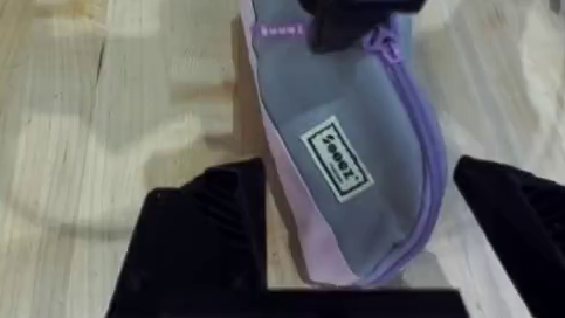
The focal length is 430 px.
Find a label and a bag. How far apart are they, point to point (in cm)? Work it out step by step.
Label: pixel (342, 167), depth ~ 20.7 cm
Bag: pixel (350, 122), depth ~ 20.3 cm
Gap across the image ~ 2.2 cm
Depth gap = 20.7 - 20.3 = 0.4 cm
Distance = sqrt(gap across the image**2 + depth gap**2) = sqrt(2.2**2 + 0.4**2) = 2.2 cm
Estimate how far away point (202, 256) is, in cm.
11.5
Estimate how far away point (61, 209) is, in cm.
22.8
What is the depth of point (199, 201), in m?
0.136
